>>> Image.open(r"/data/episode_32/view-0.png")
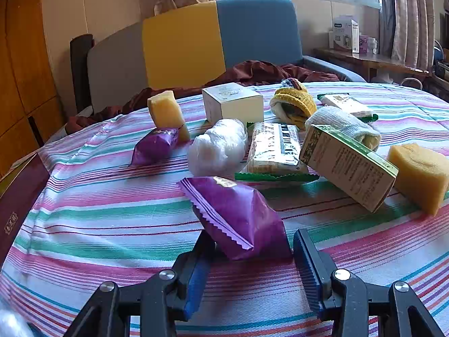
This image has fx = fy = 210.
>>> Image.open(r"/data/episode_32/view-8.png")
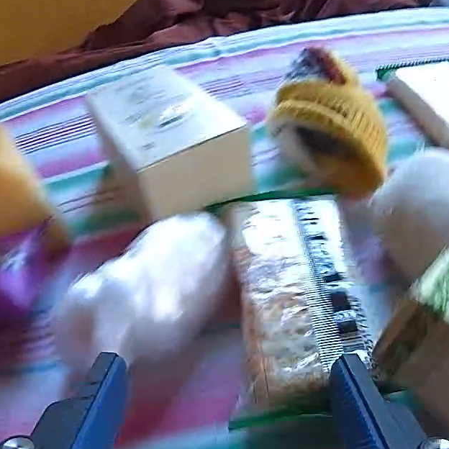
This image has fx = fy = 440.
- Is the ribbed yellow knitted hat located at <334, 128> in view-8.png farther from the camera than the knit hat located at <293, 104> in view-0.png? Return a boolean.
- False
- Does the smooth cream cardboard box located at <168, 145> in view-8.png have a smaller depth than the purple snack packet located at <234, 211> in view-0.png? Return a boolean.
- False
